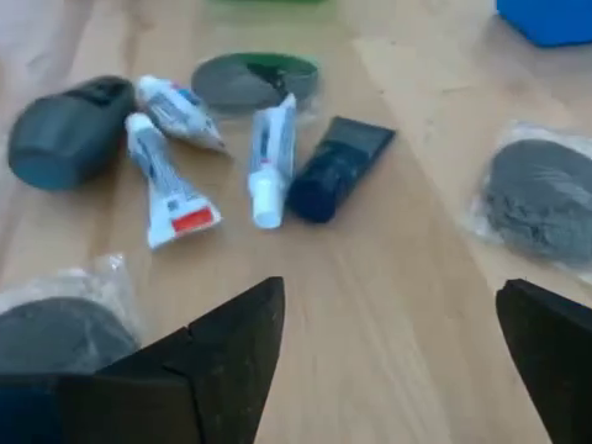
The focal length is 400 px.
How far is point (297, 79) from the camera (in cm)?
31.2
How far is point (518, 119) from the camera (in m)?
0.296
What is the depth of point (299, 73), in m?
0.317
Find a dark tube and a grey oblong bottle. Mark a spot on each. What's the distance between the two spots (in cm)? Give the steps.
Dark tube: at (329, 167), depth ≈ 22.1 cm
Grey oblong bottle: at (64, 130), depth ≈ 20.8 cm
Difference in the image plane ≈ 13.9 cm
Depth difference = 22.1 − 20.8 = 1.3 cm
Total distance = √(difference in the image plane² + depth difference²) = √(13.9² + 1.3²) = 14.0 cm
